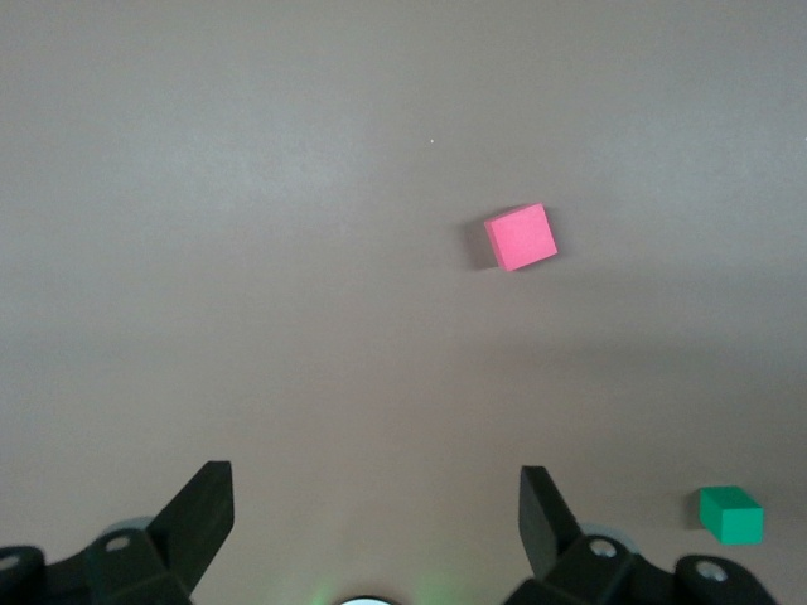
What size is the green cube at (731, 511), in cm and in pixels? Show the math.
Real size ~ 7.0 cm
Edge pixels: (731, 487), (731, 543)
Apparent size = 543 - 487 = 56 px
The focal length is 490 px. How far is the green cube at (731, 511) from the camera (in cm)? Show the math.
Depth = focal length * real size / apparent size = 490 * 7.0 / 56 = 61.2 cm
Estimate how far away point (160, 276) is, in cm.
62.4
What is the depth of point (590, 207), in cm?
58.5
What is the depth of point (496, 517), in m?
0.67
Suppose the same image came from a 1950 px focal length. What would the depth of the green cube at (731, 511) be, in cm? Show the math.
Depth = focal length * real size / apparent size = 1950 * 7.0 / 56 = 243.8 cm
